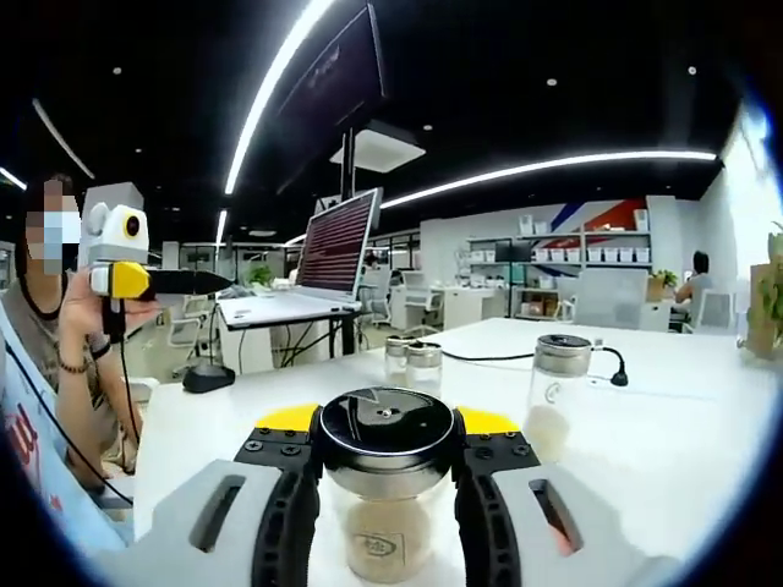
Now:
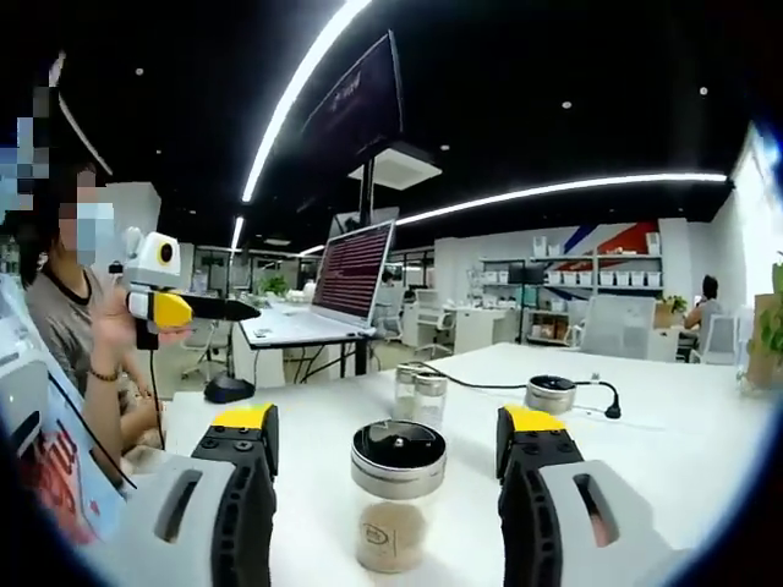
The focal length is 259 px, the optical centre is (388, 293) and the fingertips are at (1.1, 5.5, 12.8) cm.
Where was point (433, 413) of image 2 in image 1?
[429, 387]
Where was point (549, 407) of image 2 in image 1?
[564, 367]
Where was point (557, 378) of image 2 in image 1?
[568, 336]
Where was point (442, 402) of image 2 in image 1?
[438, 375]
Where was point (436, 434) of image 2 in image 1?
[437, 403]
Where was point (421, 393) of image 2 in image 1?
[414, 365]
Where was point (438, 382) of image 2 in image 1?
[432, 352]
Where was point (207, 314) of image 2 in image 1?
[175, 289]
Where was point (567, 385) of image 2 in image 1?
[579, 343]
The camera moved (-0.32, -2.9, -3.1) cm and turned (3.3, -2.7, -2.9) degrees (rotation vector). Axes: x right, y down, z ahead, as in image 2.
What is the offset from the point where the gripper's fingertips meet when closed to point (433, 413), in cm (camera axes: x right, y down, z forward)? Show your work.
Match in image 1: (429, 387)
Lens distortion: small
Corrected for the turn = (429, 387) rotated by (-3.3, 2.7, 2.9) degrees = (437, 407)
Parallax in y = 407 - 413 = -6 px, too small to triangulate
Depth ≈ 33.3 cm
Right of the camera ≈ 6.3 cm
Down from the camera ≈ 17.1 cm
Offset = (right, down, depth) - fingertips = (6.3, 17.1, 33.3) - (1.1, 5.5, 12.8) = (5.2, 11.6, 20.5) cm
Between the fingers? no
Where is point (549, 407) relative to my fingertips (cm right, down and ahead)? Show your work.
Match in image 1: (564, 367)
Lens distortion: too large to triangulate
Depth ≈ 18.9 cm
Right of the camera ≈ 15.0 cm
Down from the camera ≈ 10.7 cm
Offset = (right, down, depth) - fingertips = (15.0, 10.7, 18.9) - (1.1, 5.5, 12.8) = (13.9, 5.2, 6.1) cm
Between the fingers? no
